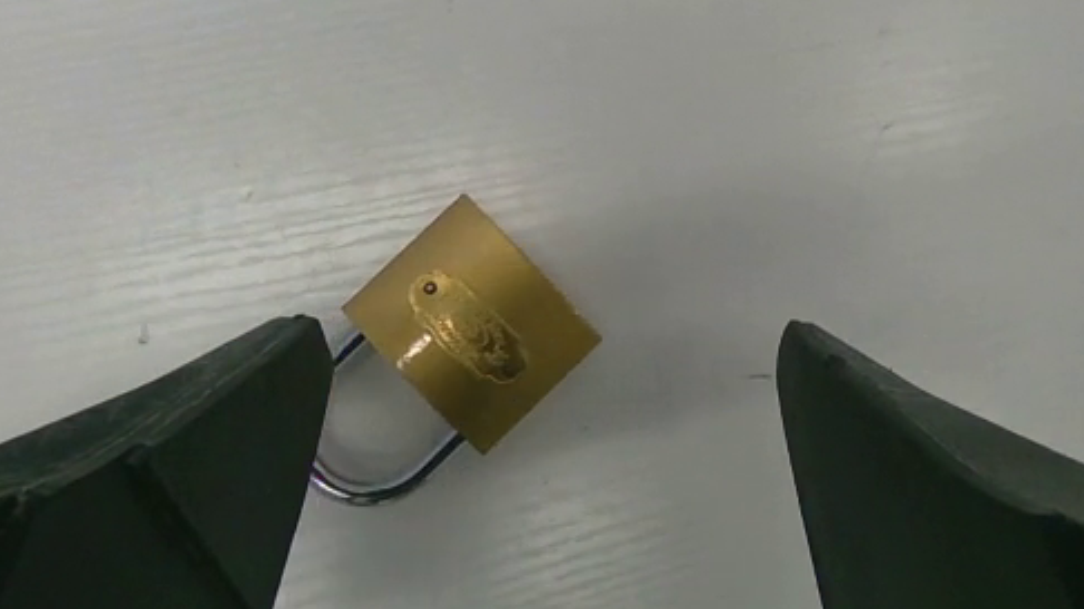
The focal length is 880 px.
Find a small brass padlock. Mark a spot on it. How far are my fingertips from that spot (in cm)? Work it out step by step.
Where the fingertips would meet: at (549, 333), depth ≈ 15.0 cm
Small brass padlock: at (460, 308), depth ≈ 20.0 cm
Ahead = object depth - fingertip depth = 20.0 - 15.0 = 5.0 cm
Right of the fingertips ≈ -2.2 cm
Down from the fingertips ≈ 0.0 cm
Total distance = √(ahead² + right² + down²) = √(5.0² + (-2.2)² + 0.0²) = 5.5 cm
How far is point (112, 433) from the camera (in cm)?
9.1
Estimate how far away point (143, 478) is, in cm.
8.8
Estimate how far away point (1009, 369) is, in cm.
23.4
